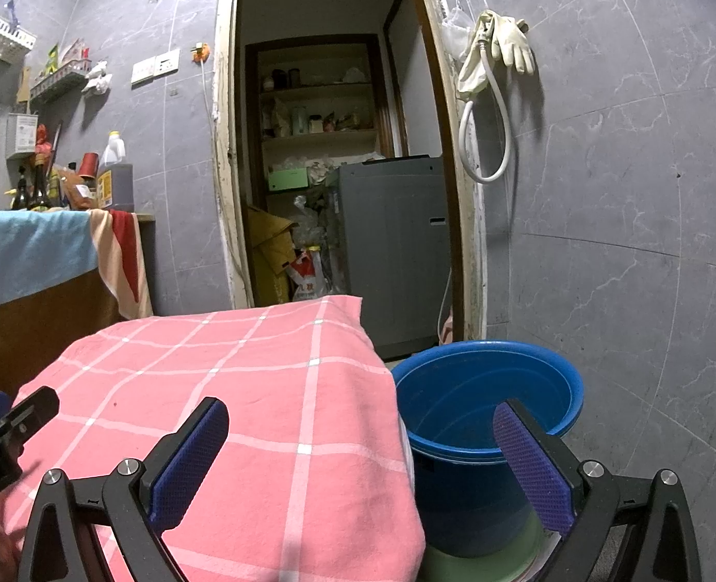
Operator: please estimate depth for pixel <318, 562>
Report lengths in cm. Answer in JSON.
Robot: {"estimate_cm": 11.8}
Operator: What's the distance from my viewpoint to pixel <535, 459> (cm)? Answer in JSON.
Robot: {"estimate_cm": 7.3}
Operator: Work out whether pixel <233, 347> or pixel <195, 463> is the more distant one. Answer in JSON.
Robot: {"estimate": "pixel <233, 347>"}
